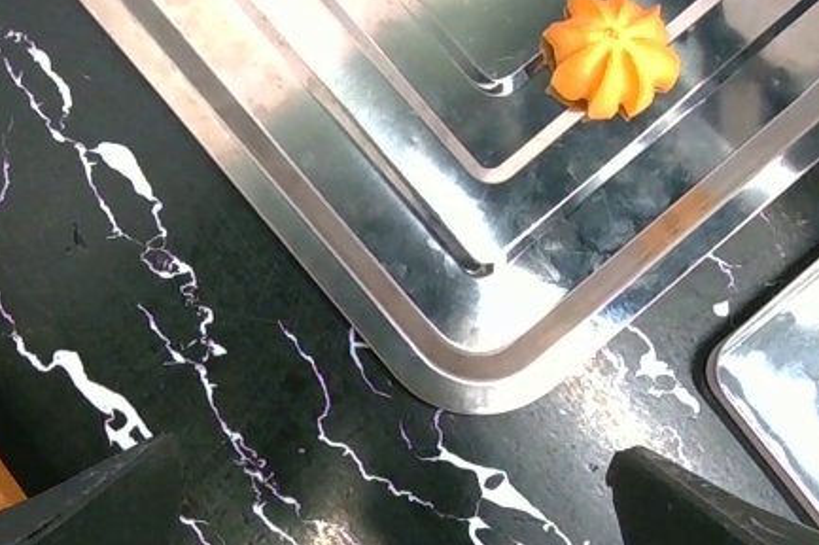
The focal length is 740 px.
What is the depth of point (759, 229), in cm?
25.2
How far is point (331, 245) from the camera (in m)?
0.248
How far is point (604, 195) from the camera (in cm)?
25.2
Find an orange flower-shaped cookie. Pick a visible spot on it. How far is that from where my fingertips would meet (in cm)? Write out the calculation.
Where the fingertips would meet: at (401, 466), depth ≈ 14.9 cm
Orange flower-shaped cookie: at (608, 55), depth ≈ 23.8 cm
Ahead = object depth - fingertip depth = 23.8 - 14.9 = 8.9 cm
Right of the fingertips ≈ 6.6 cm
Down from the fingertips ≈ -12.1 cm
Total distance = √(ahead² + right² + down²) = √(8.9² + 6.6² + (-12.1)²) = 16.4 cm
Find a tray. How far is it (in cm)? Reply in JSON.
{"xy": [347, 52], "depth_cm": 25.3}
